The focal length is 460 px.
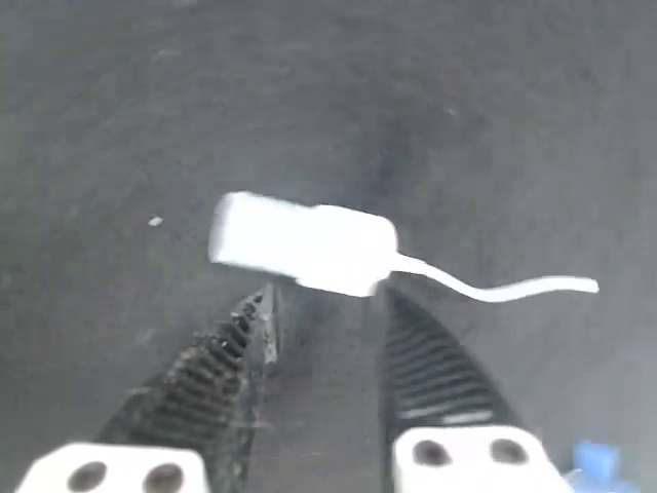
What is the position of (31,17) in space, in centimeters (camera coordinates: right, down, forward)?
(-5.4, -4.1, 8.6)

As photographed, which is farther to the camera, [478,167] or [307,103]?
[478,167]

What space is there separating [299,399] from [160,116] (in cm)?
10.6

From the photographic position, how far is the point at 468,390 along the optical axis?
0.302 ft

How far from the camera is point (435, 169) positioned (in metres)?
0.130

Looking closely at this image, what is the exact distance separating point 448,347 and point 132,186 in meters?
0.080

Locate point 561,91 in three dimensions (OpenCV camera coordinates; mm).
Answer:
(65, -41, 128)

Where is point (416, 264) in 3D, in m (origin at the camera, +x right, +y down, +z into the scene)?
(0.029, 0.007, 0.146)

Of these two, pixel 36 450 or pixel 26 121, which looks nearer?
pixel 26 121

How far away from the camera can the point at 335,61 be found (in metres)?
0.107

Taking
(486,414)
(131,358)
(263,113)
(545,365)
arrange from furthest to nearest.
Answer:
(545,365), (131,358), (263,113), (486,414)

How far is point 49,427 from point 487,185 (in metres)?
0.145

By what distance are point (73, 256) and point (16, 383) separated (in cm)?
4.2

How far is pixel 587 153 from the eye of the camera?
5.58 inches

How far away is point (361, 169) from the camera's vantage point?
0.123 metres

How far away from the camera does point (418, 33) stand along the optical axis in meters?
0.110

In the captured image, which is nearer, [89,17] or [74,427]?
[89,17]

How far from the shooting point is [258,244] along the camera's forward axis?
0.407 ft

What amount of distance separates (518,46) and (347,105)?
0.047 meters

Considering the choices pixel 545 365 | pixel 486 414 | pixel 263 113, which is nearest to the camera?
pixel 486 414

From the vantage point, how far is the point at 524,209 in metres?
0.146

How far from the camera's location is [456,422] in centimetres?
8.6

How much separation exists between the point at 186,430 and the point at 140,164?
0.058 meters
